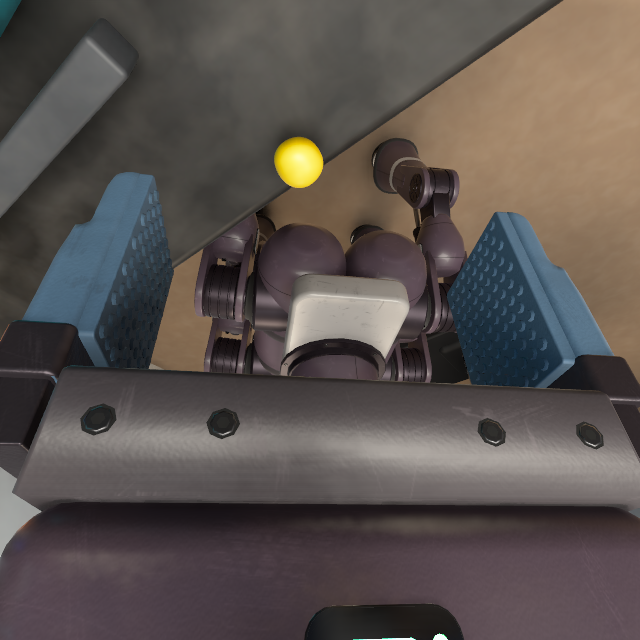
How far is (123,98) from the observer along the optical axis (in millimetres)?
229

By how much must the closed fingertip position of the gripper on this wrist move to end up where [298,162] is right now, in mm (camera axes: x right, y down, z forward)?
(-14, -67, 108)

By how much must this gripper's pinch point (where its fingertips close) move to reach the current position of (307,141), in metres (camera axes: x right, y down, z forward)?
(-0.008, -0.079, 0.110)

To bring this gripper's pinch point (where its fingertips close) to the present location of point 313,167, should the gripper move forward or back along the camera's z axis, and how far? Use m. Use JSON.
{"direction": "forward", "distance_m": 0.112}

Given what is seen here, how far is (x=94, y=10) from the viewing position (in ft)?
0.648

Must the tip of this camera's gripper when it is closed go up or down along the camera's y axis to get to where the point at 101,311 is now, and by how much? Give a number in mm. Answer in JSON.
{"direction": "down", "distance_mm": 22}

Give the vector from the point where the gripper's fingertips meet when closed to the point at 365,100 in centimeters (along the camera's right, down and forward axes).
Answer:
(2.5, -10.1, 10.6)

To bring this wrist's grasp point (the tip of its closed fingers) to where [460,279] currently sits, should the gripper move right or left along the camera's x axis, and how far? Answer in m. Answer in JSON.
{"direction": "right", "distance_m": 0.046}

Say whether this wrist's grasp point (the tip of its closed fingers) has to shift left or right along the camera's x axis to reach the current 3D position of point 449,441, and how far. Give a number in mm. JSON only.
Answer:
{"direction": "right", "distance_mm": 19}

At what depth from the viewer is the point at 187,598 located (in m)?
0.048

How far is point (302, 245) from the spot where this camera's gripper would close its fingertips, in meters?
0.536

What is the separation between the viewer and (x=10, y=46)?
208mm

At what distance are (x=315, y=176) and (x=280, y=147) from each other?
26 mm

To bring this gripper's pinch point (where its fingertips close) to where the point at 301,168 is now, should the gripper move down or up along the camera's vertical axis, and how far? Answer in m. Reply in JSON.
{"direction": "up", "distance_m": 0.064}

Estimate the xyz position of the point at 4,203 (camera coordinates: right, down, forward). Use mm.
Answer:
(-189, -70, 247)

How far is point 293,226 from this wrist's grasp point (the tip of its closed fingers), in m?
0.573

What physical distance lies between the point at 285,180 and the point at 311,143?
2.6 centimetres

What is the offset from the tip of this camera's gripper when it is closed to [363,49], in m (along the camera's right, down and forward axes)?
(0.021, -0.117, 0.086)

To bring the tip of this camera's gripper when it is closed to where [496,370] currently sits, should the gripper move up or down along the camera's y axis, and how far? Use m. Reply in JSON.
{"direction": "down", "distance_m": 0.038}

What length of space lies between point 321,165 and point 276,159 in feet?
0.088
